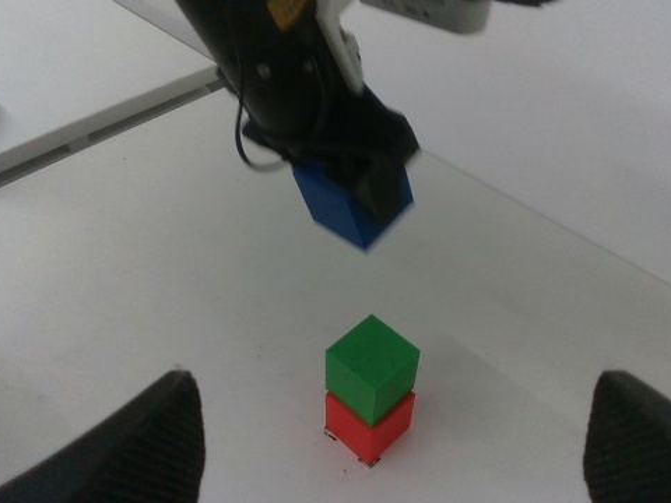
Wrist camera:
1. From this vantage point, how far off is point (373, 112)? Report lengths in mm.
321
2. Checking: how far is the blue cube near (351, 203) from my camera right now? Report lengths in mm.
351
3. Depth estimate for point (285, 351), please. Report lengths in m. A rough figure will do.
0.57
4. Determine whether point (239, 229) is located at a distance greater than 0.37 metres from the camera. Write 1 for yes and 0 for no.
1
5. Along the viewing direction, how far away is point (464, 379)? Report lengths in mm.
559
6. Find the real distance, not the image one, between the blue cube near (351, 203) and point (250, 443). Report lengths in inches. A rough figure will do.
10
